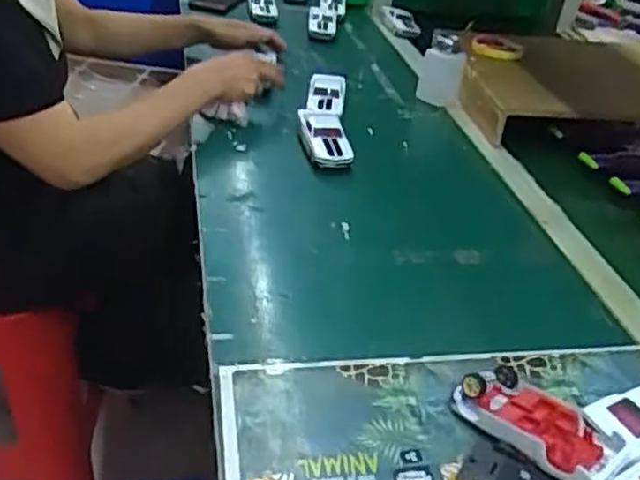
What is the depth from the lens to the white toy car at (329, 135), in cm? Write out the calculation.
Opposite edges: (310, 110), (336, 169)
Real size parallel to the image plane ≈ 8.5 cm
Apparent size = √((336 - 310)² + (169 - 110)²) = 64 px
Focal length ≈ 680 px
Distance from the camera = focal length · real size / apparent size = 680 · 8.5 / 64 = 90.3 cm
